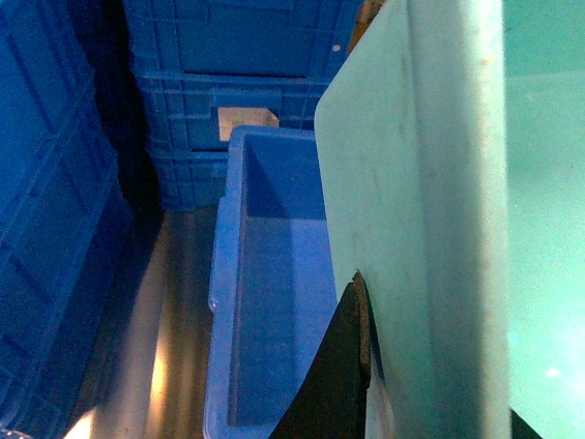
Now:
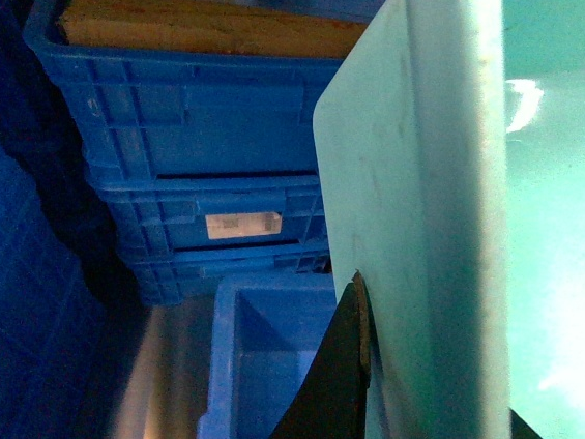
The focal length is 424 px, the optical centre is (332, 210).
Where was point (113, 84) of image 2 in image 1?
out of view
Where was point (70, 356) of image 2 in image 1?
[106, 230]
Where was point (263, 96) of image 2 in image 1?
out of view
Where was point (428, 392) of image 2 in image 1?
on the gripper
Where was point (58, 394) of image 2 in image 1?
[97, 256]
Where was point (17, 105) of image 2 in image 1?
[83, 7]
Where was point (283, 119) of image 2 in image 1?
[280, 21]
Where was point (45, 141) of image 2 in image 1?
[99, 42]
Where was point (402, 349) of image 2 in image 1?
on the gripper
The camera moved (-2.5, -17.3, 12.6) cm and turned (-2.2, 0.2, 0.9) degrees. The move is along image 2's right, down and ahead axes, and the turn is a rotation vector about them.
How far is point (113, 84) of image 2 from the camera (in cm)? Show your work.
Match in image 1: out of view, so can't triangulate
Depth ~ 34.0 cm
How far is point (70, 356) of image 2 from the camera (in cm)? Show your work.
Match in image 1: (106, 230)
Lens distortion: small
Without the rotation = (106, 230) rotated by (2.2, -0.2, -0.9) degrees = (105, 217)
Disparity in y = 217 - 356 = -139 px
Pixels from centre = 217 - 210 = 7 px
Depth = (focal length * move down - pixels from centre * move ahead) / disparity = (424 * (-17.3) - 7 * 12.6) / (-139) = (-7335.2 - 88.2) / (-139) = -7423.4 / (-139) = 53.4 cm
